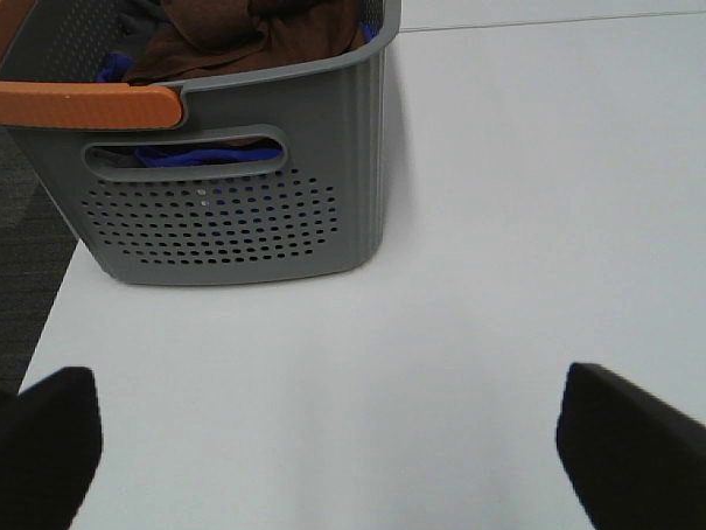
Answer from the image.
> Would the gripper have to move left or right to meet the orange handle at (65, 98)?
Left, I think.
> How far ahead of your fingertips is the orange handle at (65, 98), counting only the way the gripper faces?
Roughly 213 mm ahead of the tips.
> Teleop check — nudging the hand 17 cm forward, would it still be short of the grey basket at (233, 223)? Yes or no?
Yes
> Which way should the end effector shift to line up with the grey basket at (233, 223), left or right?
Looks like left.
